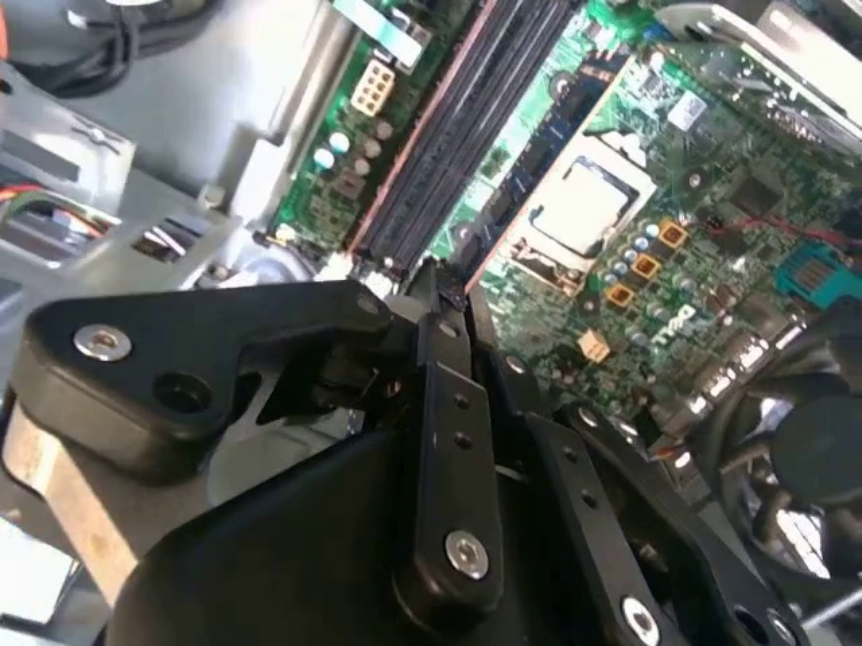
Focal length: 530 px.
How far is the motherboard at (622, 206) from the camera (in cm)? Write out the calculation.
Actual size ≈ 23.1 cm
Edges: (357, 51), (806, 314)
Size in pixels = sqrt((806 - 357)^2 + (314 - 51)^2) = 520 px
Distance from the camera = focal length * actual size / size in pixels = 530 * 23.1 / 520 = 23.5 cm
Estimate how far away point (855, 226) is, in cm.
24.3
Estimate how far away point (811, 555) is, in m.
0.180
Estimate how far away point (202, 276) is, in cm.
24.4
